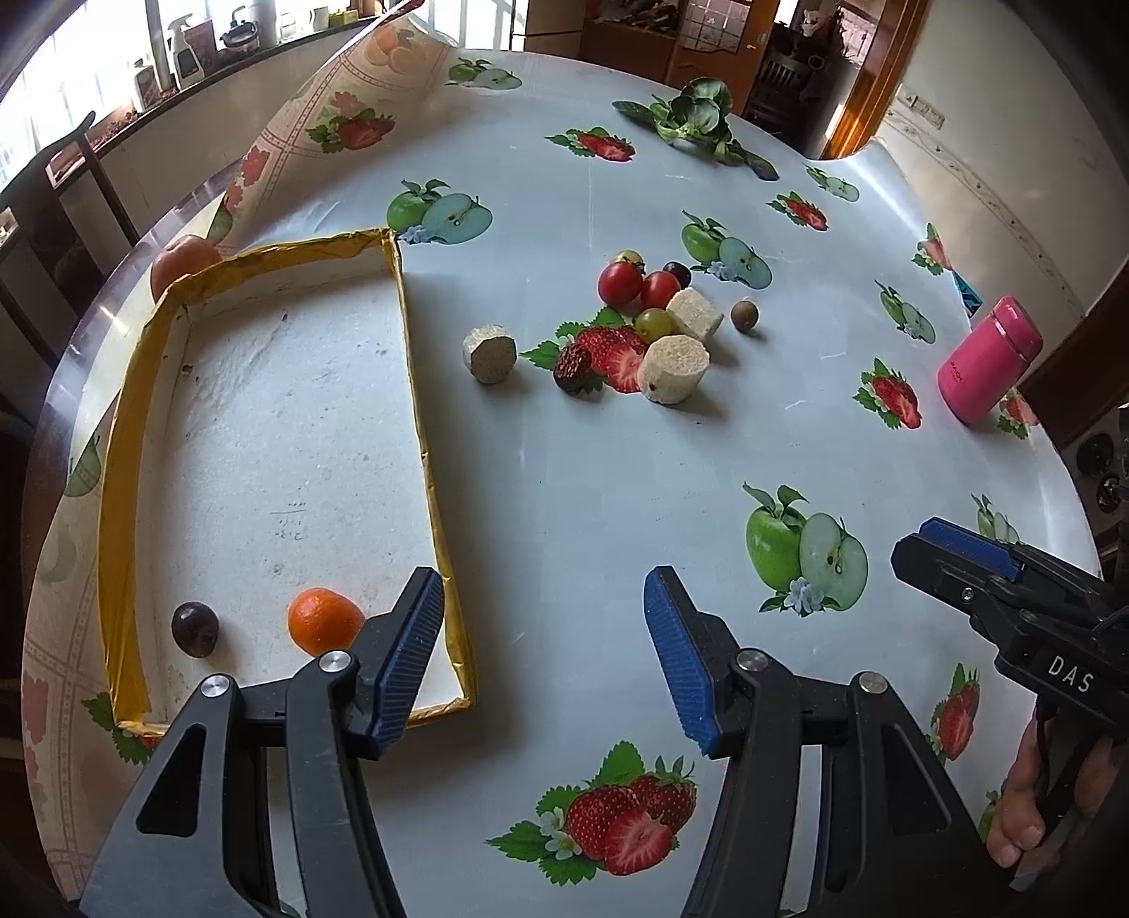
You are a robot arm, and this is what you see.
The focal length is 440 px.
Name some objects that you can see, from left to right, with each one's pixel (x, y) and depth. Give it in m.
- dark purple grape: [195, 626], 0.148 m
- orange fruit: [320, 621], 0.148 m
- red cherry tomato: [619, 283], 0.274 m
- green grape: [651, 325], 0.266 m
- red cherry tomato: [659, 287], 0.275 m
- green leafy vegetable: [698, 116], 0.380 m
- brown round nut: [744, 313], 0.285 m

